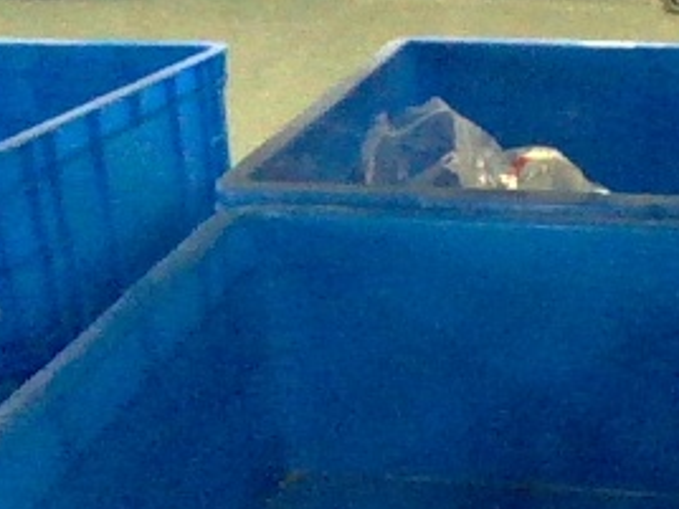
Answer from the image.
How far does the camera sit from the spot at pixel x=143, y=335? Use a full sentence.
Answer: The spot at pixel x=143, y=335 sits 0.429m from the camera.
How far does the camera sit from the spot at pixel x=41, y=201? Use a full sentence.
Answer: The spot at pixel x=41, y=201 sits 0.730m from the camera.
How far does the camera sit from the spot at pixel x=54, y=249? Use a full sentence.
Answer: The spot at pixel x=54, y=249 sits 0.747m from the camera.
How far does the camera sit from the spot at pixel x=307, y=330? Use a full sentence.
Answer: The spot at pixel x=307, y=330 sits 0.553m from the camera.
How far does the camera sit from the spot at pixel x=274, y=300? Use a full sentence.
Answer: The spot at pixel x=274, y=300 sits 0.551m from the camera.
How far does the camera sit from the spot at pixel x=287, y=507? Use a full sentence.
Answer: The spot at pixel x=287, y=507 sits 0.554m from the camera.
